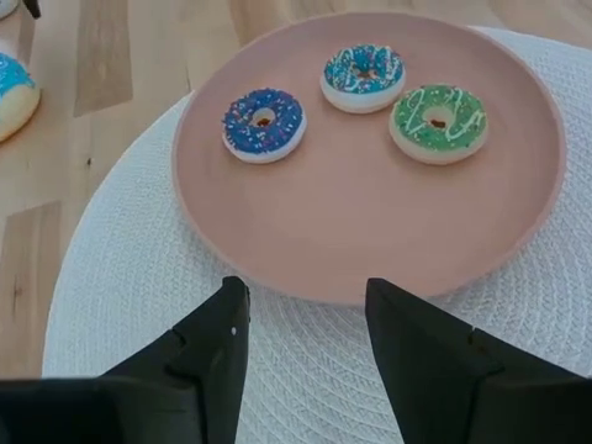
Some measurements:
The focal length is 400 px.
[request] Using depth, how far is the spot at pixel (498, 342) from the spot at pixel (444, 123)? In cm, please. Leave out the unit.
[reply] 17.1
[request] Checking: how far is the spot at pixel (412, 136) from my camera right now? In cm, please. Leave out the unit.
[reply] 21.4
[request] What's the 3D distance the spot at pixel (305, 247) to the spot at pixel (551, 311)? In cm, please. Leave out the unit.
[reply] 11.2
